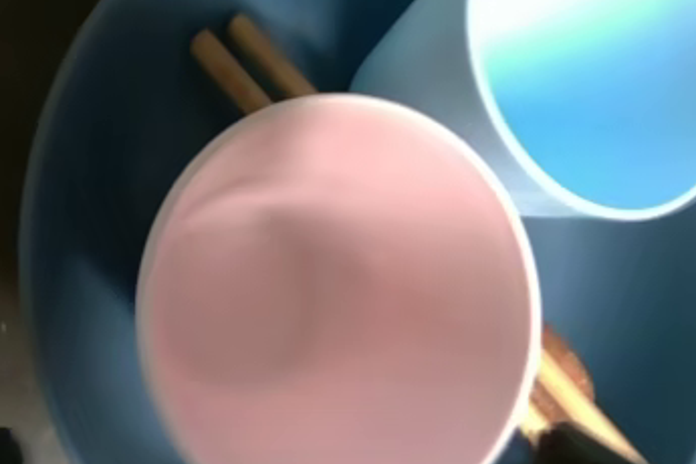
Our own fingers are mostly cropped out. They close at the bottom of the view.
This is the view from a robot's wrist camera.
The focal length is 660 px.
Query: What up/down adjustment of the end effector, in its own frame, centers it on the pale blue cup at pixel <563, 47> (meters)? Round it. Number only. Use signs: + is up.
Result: 0.04
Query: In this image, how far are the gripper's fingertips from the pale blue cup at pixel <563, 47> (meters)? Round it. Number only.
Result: 0.15
